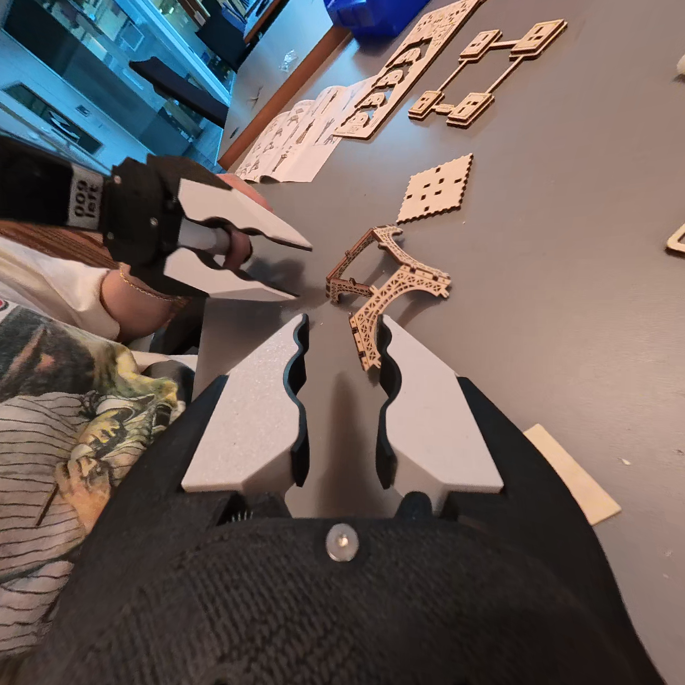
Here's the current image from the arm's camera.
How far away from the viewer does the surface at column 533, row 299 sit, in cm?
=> 13.4
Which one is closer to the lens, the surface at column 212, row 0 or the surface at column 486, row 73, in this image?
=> surface at column 486, row 73
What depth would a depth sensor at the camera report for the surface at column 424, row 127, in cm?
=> 24.9
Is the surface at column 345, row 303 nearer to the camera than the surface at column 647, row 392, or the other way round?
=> surface at column 647, row 392
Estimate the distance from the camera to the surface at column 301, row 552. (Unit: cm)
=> 4.8
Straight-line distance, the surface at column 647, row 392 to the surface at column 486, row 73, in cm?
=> 26.4
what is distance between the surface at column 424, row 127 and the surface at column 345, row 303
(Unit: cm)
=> 17.6
